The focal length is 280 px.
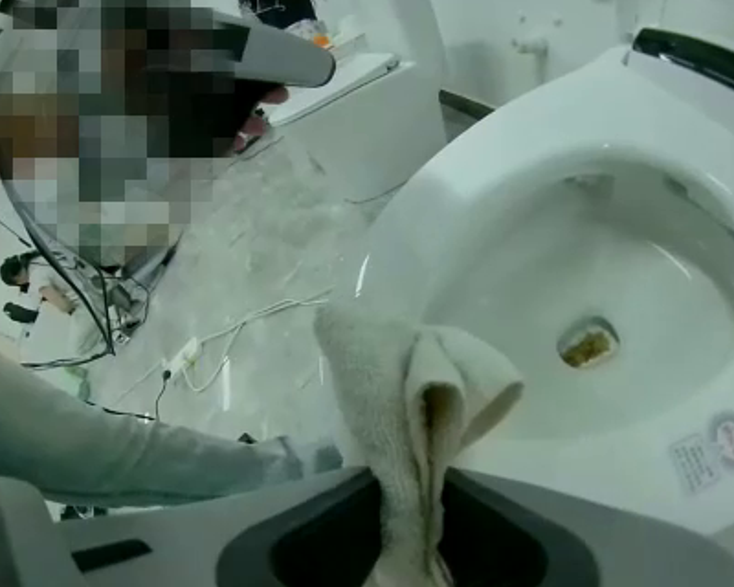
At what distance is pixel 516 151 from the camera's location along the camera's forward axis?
217 millimetres

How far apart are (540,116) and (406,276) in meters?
0.212

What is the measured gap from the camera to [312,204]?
1.260 m

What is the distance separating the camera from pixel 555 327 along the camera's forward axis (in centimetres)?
34.7

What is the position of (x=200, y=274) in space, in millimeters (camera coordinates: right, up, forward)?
(-880, 120, 1409)

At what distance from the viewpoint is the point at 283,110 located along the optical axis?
85.8 cm

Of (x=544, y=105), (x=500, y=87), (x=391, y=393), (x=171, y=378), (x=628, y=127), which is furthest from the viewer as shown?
(x=171, y=378)

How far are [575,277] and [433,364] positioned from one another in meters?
0.362

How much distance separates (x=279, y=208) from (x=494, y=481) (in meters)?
1.486

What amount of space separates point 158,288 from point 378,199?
152.8 cm

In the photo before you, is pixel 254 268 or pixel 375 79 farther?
pixel 254 268

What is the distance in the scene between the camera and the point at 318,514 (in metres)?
0.061

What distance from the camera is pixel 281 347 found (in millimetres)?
840

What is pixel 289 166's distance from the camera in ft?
5.577

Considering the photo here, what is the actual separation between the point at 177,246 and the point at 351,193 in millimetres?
1538

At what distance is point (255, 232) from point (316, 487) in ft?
4.721

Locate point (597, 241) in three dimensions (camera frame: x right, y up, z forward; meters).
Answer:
(0.313, 0.084, 0.307)

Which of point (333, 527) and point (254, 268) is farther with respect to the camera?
point (254, 268)

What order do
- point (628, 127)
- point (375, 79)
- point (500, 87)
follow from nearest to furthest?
point (628, 127), point (375, 79), point (500, 87)

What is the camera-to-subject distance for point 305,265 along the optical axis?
1016 mm

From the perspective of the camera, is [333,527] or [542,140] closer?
[333,527]

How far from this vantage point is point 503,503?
0.197ft

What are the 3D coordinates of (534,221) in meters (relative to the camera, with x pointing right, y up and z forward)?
(0.208, 0.098, 0.310)
